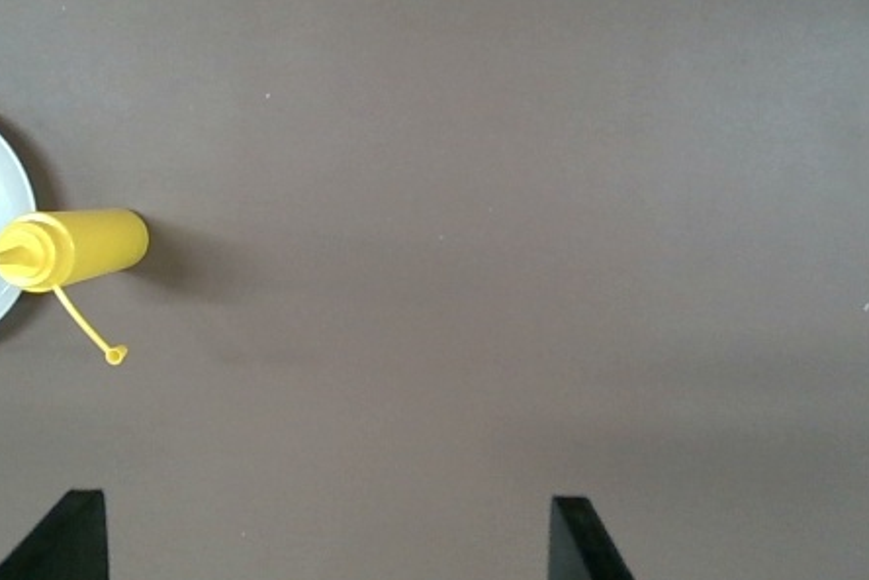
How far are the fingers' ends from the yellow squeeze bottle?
333 mm
